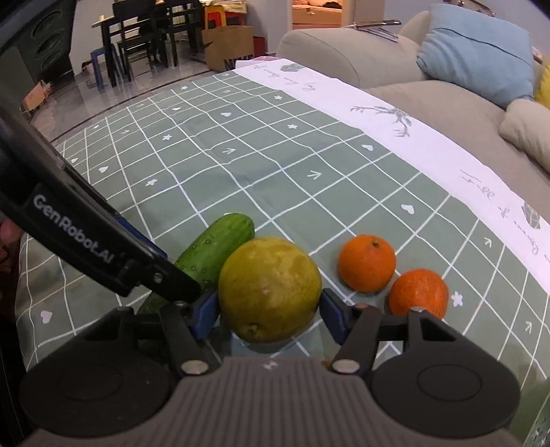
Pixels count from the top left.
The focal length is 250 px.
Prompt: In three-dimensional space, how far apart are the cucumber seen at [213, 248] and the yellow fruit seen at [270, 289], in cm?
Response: 6.0 centimeters

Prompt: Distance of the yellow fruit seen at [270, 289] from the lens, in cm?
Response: 11.2 centimeters

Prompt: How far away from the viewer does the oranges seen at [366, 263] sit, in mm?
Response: 165 millimeters

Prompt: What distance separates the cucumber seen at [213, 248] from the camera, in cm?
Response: 15.8 centimeters

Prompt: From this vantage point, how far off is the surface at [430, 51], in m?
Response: 0.558 meters

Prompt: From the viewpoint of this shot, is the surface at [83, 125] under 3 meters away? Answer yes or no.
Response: Yes

